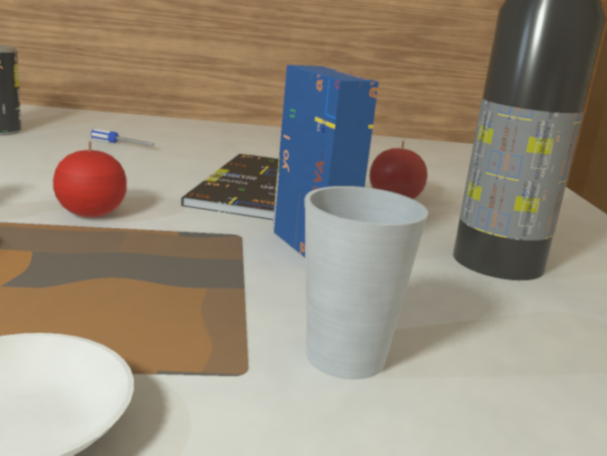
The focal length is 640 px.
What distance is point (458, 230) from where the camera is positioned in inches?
24.62

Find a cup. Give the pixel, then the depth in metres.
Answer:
[357, 275], 0.378 metres

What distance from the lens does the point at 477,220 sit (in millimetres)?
593

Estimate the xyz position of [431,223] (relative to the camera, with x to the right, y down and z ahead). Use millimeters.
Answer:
(145, -6, 730)

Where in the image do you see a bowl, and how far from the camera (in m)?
(10, 398), 0.351 m

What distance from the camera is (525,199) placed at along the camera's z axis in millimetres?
567

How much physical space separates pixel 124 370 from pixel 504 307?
0.324 meters

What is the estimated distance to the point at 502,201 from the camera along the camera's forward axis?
22.56 inches

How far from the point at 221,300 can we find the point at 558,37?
343mm

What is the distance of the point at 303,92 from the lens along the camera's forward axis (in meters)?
0.570

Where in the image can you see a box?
(320,141)

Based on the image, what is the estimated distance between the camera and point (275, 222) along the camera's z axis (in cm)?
64.4

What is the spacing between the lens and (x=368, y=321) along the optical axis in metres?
0.393

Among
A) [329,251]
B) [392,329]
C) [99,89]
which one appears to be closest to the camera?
[329,251]

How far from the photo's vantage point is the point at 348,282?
381mm

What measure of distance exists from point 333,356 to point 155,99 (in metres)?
0.857

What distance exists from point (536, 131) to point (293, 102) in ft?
0.705

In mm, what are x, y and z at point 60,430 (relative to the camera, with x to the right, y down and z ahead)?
(-126, 105, 331)

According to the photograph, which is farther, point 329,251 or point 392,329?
point 392,329
